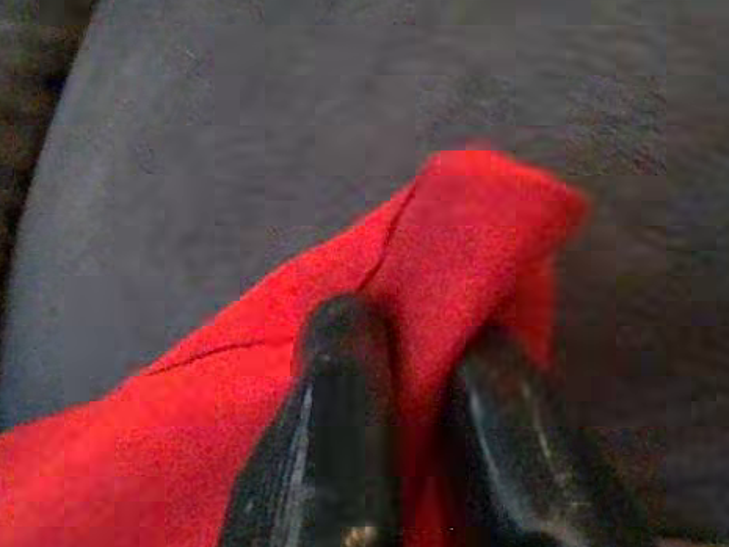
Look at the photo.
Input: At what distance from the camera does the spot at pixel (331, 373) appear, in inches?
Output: The depth is 2.8 in.
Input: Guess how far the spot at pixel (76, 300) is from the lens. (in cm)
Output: Close to 22.4 cm.
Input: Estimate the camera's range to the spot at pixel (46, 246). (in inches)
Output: Estimated at 9.8 in.
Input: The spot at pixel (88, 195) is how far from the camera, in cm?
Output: It's about 23.6 cm away.
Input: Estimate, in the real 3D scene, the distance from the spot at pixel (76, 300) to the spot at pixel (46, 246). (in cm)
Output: Around 3.9 cm, point to point.
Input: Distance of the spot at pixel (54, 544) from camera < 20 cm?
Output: Yep.
